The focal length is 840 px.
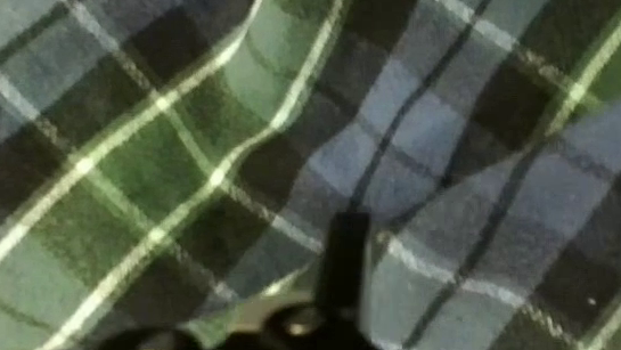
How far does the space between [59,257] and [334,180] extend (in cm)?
7.8

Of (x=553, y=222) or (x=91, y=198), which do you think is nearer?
(x=553, y=222)

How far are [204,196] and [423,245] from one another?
3.39 inches

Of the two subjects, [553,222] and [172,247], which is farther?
[172,247]

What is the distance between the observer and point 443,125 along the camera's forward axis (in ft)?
0.742

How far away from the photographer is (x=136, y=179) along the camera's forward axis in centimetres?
24.8

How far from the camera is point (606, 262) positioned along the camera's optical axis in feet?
0.562

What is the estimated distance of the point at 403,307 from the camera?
0.650ft

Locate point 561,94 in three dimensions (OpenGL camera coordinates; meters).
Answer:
(0.063, 0.020, -0.205)

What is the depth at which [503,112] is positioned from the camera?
8.46 inches

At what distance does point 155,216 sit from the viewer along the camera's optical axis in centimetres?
24.6

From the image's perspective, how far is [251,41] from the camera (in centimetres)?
25.1

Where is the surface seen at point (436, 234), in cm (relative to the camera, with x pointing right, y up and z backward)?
(2.9, -1.4, -18.9)

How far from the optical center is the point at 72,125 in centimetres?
25.0

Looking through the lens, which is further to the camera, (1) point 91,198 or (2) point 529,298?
(1) point 91,198

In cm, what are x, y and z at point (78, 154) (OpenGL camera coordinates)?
(-6.4, 0.6, -24.7)

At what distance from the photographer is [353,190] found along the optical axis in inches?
9.59

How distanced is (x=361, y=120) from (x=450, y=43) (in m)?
0.035

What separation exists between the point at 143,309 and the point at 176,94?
2.58 inches

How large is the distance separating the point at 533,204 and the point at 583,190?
1.2 cm

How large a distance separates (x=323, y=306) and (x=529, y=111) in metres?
0.108
